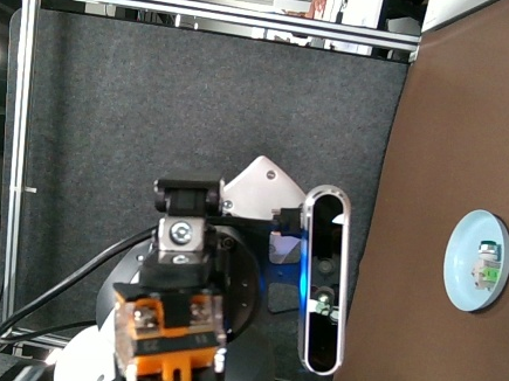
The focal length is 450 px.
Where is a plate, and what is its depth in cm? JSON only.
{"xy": [479, 248], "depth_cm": 78.4}
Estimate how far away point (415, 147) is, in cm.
120.5
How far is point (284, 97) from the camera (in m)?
1.438
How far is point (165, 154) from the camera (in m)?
1.524
